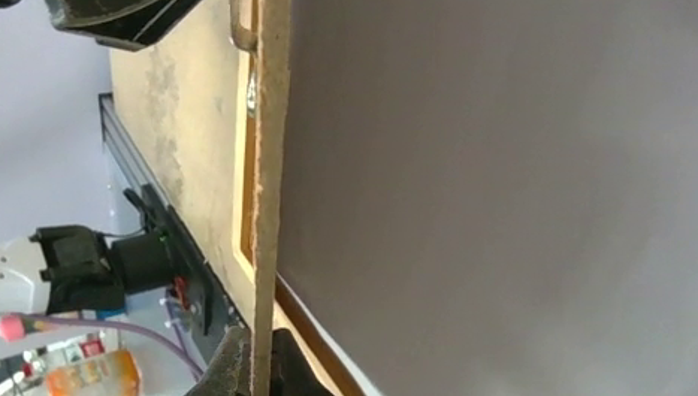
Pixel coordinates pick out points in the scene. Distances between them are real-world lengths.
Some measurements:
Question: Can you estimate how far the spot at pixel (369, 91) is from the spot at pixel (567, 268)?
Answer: Around 0.135 m.

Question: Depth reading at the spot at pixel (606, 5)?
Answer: Around 0.217 m.

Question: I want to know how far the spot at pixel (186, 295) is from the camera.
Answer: Around 0.673 m.

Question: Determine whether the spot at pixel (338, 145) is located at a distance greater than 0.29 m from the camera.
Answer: Yep.

